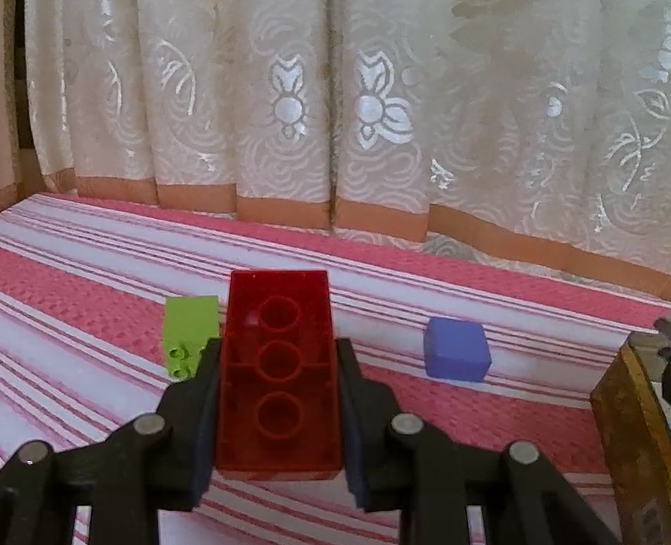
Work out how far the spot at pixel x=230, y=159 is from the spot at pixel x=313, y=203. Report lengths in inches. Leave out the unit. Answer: 3.7
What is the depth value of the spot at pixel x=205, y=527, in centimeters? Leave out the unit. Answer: 13.6
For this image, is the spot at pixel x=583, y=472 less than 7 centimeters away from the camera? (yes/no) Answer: No.
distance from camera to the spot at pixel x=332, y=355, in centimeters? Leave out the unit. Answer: 10.9
